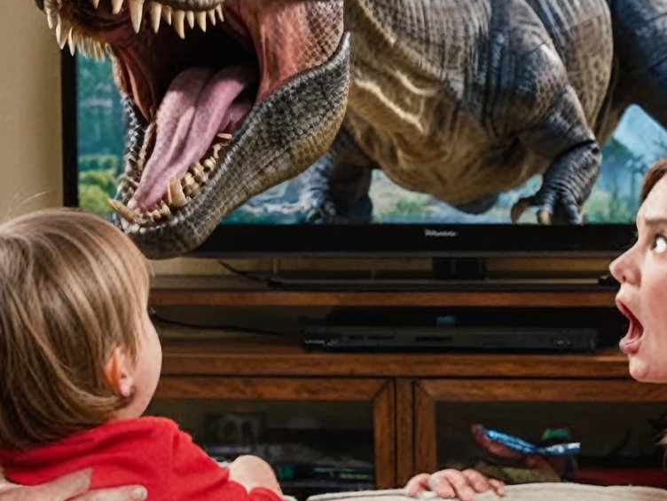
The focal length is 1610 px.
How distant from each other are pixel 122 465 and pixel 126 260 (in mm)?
169

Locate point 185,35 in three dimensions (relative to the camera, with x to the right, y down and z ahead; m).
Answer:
(-0.22, -0.31, 2.34)

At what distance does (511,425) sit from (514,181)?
0.53m

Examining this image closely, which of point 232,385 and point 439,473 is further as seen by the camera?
point 232,385

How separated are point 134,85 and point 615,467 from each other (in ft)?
5.74

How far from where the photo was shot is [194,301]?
3.54 meters

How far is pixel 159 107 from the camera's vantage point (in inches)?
91.8

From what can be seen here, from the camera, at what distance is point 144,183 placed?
2.17 m

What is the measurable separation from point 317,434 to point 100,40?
159 cm

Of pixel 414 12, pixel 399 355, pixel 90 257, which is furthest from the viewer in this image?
pixel 399 355

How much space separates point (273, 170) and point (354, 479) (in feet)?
4.76

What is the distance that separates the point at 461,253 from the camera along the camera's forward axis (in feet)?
12.0

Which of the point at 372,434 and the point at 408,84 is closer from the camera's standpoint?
the point at 408,84

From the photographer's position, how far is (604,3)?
3.51m

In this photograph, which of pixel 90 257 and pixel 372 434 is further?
pixel 372 434

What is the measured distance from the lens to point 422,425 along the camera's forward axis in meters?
3.47

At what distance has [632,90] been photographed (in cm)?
356

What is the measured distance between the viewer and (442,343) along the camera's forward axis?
347 centimetres

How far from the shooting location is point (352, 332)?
3.49 metres

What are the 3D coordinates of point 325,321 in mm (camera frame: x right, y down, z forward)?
(-17, 155, 3571)

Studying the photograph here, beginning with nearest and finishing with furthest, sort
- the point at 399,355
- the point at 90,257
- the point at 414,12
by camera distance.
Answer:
the point at 90,257 → the point at 414,12 → the point at 399,355

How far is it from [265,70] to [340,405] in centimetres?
148

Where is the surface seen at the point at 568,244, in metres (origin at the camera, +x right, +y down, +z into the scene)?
(0.53, -0.01, 3.64)
